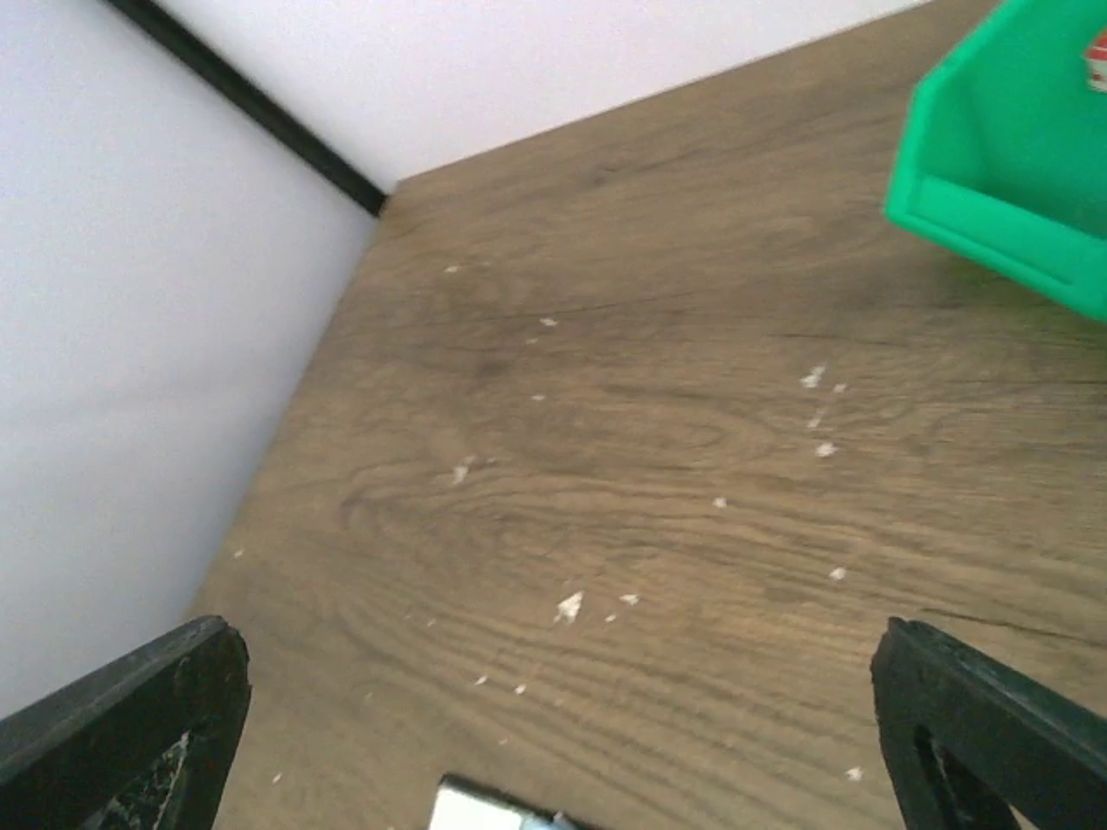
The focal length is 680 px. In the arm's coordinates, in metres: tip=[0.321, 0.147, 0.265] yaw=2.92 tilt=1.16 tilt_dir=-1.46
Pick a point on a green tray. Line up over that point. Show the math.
Green tray: at (1000, 163)
Where the gripper would land: (946, 805)
Gap right in the image ~ 0.116 m
Gap up in the image ~ 0.282 m
Image right, in the arm's axes = (cos(yaw), sin(yaw)) = (cos(2.92), sin(2.92)) = (-0.976, 0.220)
Image up, in the arm's axes = (-sin(yaw), cos(yaw)) = (-0.220, -0.976)
Move = gap right * image right + gap up * image up = 0.116 * (-0.976, 0.220) + 0.282 * (-0.220, -0.976) = (-0.175, -0.250) m
Target = tip + move = (0.321, 0.147) + (-0.175, -0.250) = (0.146, -0.103) m
Distance to move = sqrt((-0.175)**2 + (-0.250)**2) = 0.305 m
Lined up before the move (within 0.02 m)? 0.305 >= 0.02, so no
